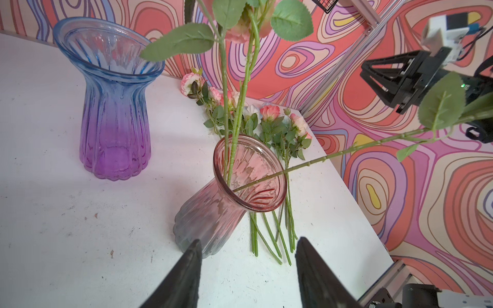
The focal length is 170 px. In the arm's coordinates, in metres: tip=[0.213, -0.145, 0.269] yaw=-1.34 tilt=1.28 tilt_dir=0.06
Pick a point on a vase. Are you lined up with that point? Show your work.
Vase: at (101, 47)
Where the gripper would land if lowered vertically: (159, 301)
Error right in the image ≈ -0.172 m
Error up in the image ≈ 0.211 m
Image right, in the arm's axes = (cos(yaw), sin(yaw)) = (cos(-1.34), sin(-1.34)) = (0.229, -0.973)
Image up, in the arm's axes = (-sin(yaw), cos(yaw)) = (0.973, 0.229)
Move = error right * image right + error up * image up = -0.172 * (0.229, -0.973) + 0.211 * (0.973, 0.229) = (0.166, 0.216) m
Target = tip + move = (0.213, -0.145) + (0.166, 0.216) = (0.379, 0.071) m
Distance to move = sqrt(0.166^2 + 0.216^2) = 0.272 m
Lined up (within 0.02 m)? 0.272 >= 0.02, so no
